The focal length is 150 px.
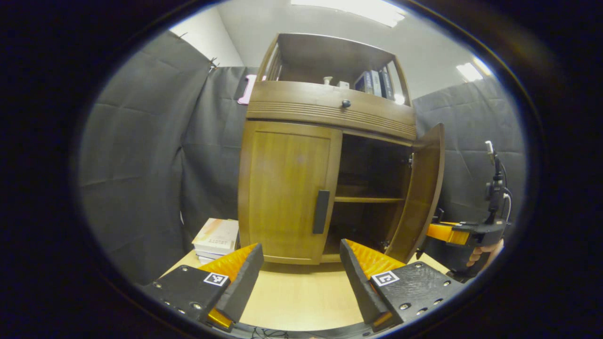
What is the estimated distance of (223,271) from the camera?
7.1 cm
